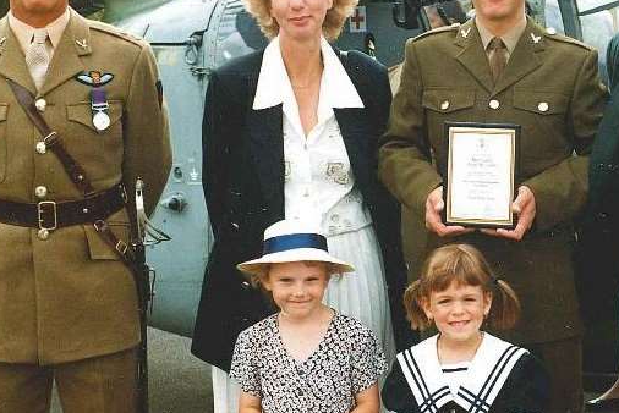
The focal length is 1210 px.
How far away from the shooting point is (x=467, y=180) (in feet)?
9.75

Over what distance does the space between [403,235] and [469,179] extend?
2.22ft

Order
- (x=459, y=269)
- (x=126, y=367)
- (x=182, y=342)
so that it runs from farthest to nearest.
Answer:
(x=182, y=342), (x=126, y=367), (x=459, y=269)

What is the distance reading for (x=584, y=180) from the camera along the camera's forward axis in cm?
304

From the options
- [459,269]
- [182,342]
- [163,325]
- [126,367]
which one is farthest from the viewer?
[182,342]

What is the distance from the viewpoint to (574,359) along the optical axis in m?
3.14

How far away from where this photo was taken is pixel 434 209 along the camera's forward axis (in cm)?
301

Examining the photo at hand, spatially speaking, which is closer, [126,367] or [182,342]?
[126,367]

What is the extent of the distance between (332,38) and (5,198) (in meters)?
0.98

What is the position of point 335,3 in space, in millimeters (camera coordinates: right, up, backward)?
(72, 560, -3327)

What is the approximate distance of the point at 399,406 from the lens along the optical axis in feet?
9.66

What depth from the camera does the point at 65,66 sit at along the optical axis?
3216 mm

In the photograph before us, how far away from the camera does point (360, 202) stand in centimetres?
329

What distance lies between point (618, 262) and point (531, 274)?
0.23 meters

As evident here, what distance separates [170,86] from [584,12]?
175cm

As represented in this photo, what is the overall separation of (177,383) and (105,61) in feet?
10.8

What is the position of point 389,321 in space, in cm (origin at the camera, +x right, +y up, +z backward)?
(22, -32, -333)

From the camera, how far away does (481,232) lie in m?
3.08

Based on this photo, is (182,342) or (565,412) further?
(182,342)

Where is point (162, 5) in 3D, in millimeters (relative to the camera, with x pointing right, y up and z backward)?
(-653, 892, -5398)

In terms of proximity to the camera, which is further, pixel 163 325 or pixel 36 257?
pixel 163 325

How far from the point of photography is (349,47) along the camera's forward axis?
542 centimetres

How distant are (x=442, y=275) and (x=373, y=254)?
441mm
